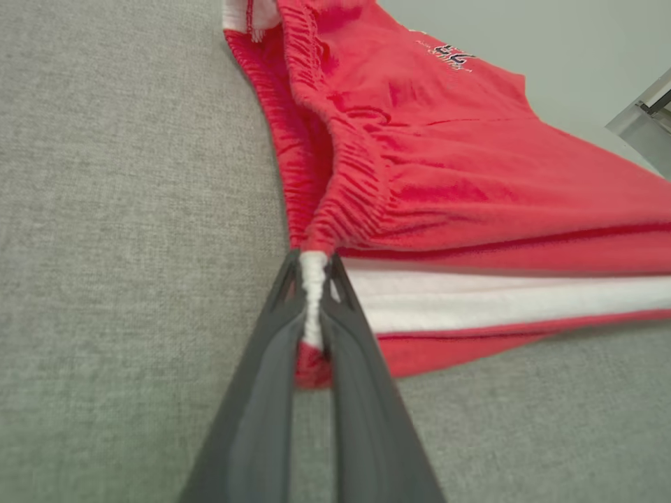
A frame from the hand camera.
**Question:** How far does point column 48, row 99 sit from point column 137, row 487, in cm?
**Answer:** 13.0 cm

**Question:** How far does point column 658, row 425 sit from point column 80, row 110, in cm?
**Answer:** 27.8 cm

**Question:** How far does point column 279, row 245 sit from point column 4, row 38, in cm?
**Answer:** 14.2 cm

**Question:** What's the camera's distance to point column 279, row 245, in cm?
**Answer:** 11.8 cm

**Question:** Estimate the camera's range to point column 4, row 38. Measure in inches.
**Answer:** 4.5 in

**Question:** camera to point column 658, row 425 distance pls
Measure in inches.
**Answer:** 6.3 in

